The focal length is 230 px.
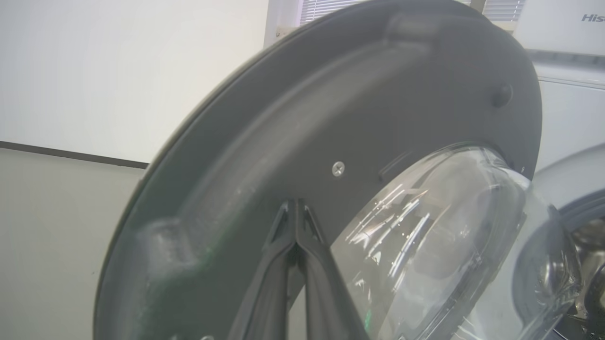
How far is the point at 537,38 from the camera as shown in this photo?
286 mm

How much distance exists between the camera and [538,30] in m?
0.284

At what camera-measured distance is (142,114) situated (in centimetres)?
99.7
